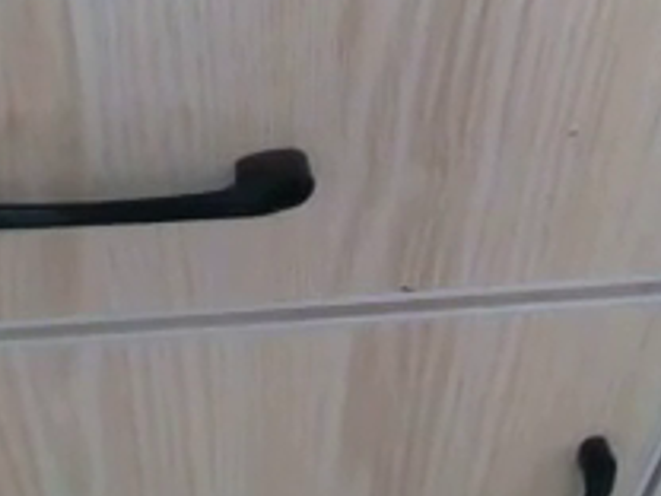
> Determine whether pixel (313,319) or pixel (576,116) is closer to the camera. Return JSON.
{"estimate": "pixel (576,116)"}
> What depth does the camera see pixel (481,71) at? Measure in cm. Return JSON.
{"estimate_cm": 26.7}
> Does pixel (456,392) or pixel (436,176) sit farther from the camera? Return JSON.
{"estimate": "pixel (456,392)"}
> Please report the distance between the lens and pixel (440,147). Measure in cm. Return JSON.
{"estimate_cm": 28.5}
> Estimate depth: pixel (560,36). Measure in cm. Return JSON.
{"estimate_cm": 26.1}
